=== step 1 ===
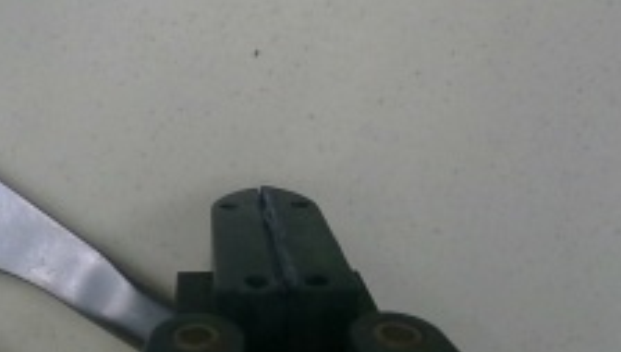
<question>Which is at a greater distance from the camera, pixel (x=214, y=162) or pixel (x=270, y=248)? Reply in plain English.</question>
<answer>Of pixel (x=214, y=162) and pixel (x=270, y=248), the one farther from the camera is pixel (x=214, y=162).</answer>
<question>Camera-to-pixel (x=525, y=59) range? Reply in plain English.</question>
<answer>In camera coordinates, pixel (x=525, y=59) has a depth of 127 mm.</answer>
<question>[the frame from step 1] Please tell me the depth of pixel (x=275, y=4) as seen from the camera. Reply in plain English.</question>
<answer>Measured from the camera, pixel (x=275, y=4) is 116 mm away.</answer>
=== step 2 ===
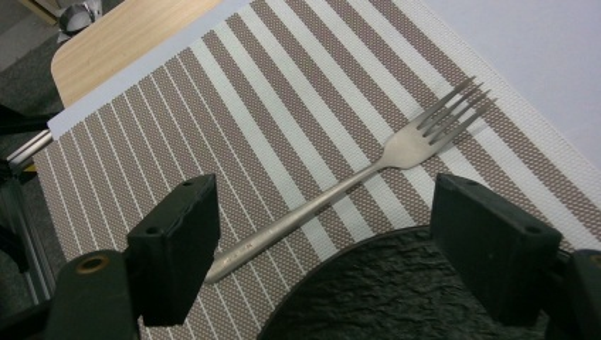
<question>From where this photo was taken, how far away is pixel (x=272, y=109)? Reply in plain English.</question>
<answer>In this image, the depth of pixel (x=272, y=109) is roughly 210 mm.</answer>
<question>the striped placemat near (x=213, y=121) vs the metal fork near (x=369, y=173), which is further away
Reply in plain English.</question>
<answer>For the striped placemat near (x=213, y=121) versus the metal fork near (x=369, y=173), the deeper object is the striped placemat.</answer>
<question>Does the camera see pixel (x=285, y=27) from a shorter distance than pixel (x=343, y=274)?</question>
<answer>No</answer>
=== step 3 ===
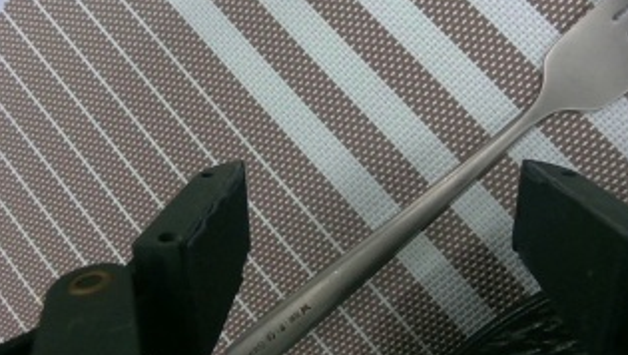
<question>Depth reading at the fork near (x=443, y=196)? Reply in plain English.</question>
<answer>The photo places the fork near (x=443, y=196) at a depth of 126 mm.</answer>
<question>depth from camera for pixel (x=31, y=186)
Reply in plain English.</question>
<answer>The camera is separated from pixel (x=31, y=186) by 170 mm.</answer>
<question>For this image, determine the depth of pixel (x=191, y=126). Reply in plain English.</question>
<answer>By my estimate, pixel (x=191, y=126) is 151 mm from the camera.</answer>
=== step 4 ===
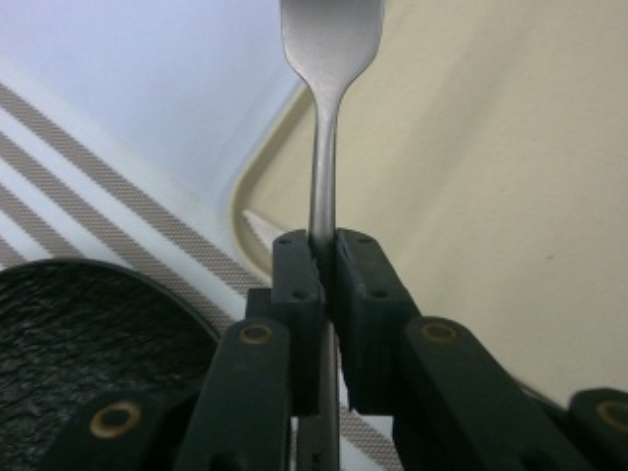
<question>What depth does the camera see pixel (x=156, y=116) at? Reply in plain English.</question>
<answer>From the lens, pixel (x=156, y=116) is about 223 mm away.</answer>
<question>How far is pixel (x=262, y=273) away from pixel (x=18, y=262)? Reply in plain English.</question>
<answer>Pixel (x=262, y=273) and pixel (x=18, y=262) are 138 mm apart.</answer>
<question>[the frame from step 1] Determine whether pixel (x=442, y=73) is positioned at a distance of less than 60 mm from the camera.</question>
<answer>No</answer>
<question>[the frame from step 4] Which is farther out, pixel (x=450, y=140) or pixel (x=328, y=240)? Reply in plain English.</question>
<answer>Between pixel (x=450, y=140) and pixel (x=328, y=240), the object deeper in the scene is pixel (x=450, y=140).</answer>
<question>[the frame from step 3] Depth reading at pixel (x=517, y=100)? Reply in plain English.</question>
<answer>The scene depth at pixel (x=517, y=100) is 122 mm.</answer>
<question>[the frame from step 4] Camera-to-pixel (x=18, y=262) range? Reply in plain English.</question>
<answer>The photo places pixel (x=18, y=262) at a depth of 220 mm.</answer>
